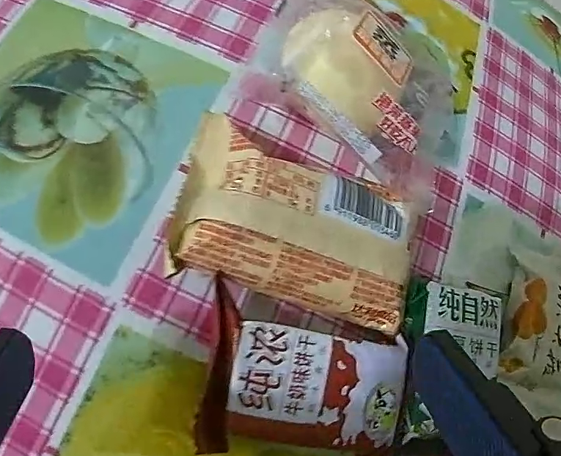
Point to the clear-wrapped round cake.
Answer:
(350, 67)

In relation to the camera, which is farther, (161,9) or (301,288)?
(161,9)

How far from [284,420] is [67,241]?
0.103 m

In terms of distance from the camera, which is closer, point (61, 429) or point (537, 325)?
point (61, 429)

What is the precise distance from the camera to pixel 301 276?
0.512 feet

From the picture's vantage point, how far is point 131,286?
0.528 feet

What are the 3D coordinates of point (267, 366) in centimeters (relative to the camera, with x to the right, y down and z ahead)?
(-0.4, 4.5, 14.1)

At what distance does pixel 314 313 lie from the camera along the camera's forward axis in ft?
0.581

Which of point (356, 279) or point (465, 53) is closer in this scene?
point (356, 279)

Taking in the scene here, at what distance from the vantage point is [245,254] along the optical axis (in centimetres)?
15.0

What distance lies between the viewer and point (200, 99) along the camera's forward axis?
0.195 metres

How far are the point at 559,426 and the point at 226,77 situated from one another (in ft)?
0.619

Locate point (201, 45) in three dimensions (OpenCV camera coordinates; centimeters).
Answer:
(-3.7, -8.8, 20.3)

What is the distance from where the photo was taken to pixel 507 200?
0.735 feet

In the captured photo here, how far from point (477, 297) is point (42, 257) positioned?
17.4 centimetres

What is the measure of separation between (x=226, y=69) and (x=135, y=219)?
85 millimetres

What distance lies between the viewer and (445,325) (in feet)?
0.538

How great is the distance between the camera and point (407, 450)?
151 mm

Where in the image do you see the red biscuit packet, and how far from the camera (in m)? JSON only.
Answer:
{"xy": [300, 386], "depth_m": 0.142}

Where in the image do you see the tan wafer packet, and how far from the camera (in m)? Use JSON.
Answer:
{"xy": [298, 229], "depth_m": 0.153}
